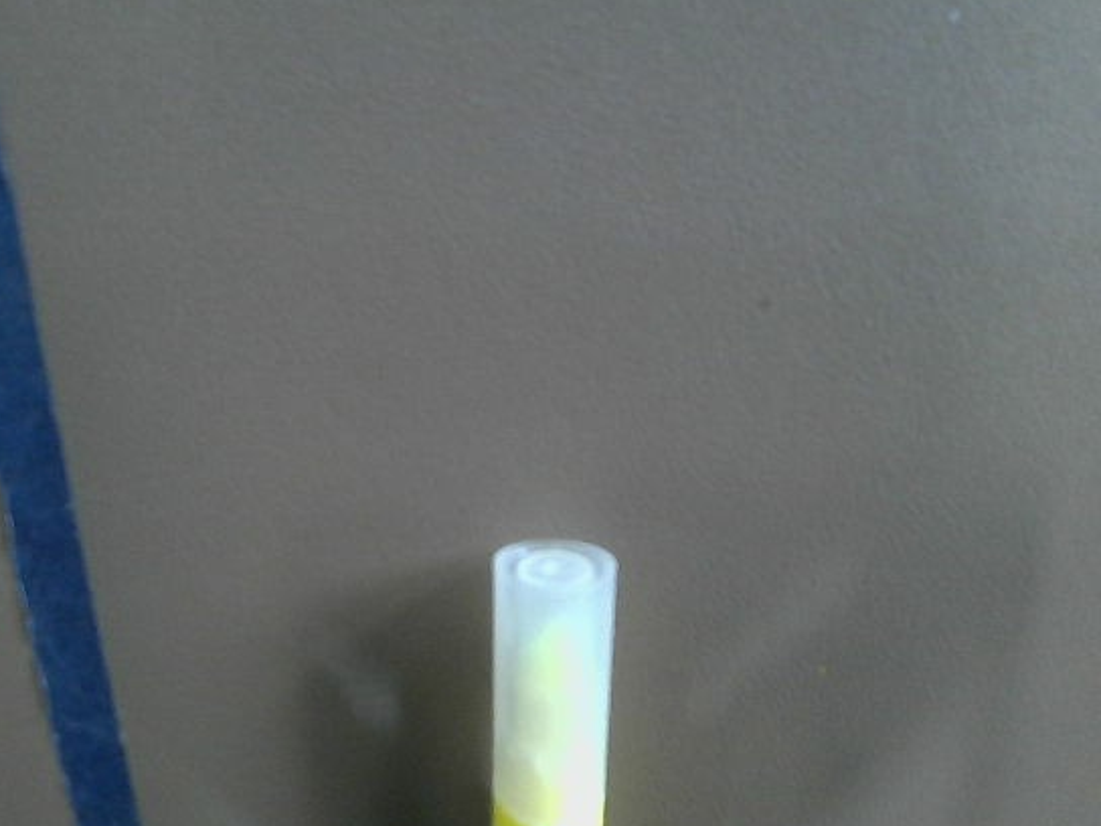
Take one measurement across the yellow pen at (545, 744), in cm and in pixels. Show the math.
True size ~ 1.6 cm
Edge pixels: (492, 744), (608, 745)
Size in the image = sqrt((608 - 492)**2 + (745 - 744)**2) = 116 px
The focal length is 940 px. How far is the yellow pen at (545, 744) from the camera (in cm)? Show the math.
Depth = focal length * true size / size in the image = 940 * 1.6 / 116 = 13.0 cm
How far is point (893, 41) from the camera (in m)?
0.110
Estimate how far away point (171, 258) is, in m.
0.117
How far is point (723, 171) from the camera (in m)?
0.114
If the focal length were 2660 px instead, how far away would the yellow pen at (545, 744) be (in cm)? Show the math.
Depth = focal length * true size / size in the image = 2660 * 1.6 / 116 = 36.7 cm
